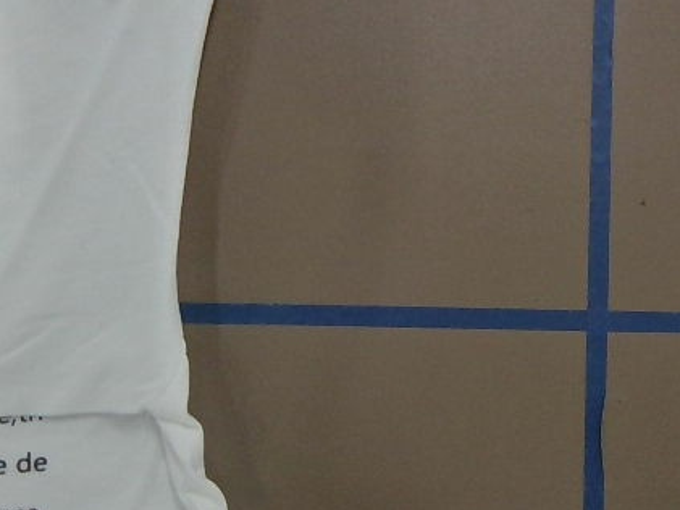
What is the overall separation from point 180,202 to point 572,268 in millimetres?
185

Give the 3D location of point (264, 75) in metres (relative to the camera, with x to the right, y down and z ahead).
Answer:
(-0.035, -0.084, 0.353)

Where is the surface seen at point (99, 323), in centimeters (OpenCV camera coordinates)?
(-10.8, 3.1, 34.4)

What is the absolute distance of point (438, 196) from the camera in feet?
1.145

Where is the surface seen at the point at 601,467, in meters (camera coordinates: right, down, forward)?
(0.123, 0.100, 0.342)

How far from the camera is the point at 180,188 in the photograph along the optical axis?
34.9cm

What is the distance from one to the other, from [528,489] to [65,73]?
0.945 feet

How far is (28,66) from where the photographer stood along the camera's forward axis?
35.3 centimetres

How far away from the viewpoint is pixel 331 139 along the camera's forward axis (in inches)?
13.83

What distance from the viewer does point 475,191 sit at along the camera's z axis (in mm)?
349

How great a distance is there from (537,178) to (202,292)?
0.543 ft

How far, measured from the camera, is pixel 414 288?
0.348 m

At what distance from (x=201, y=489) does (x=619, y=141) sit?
0.251 m

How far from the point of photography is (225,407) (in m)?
0.348

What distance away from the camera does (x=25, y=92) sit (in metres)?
0.352

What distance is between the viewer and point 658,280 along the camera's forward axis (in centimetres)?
34.5

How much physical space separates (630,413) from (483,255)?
10.2 cm

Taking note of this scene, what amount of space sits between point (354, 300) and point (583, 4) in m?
0.178
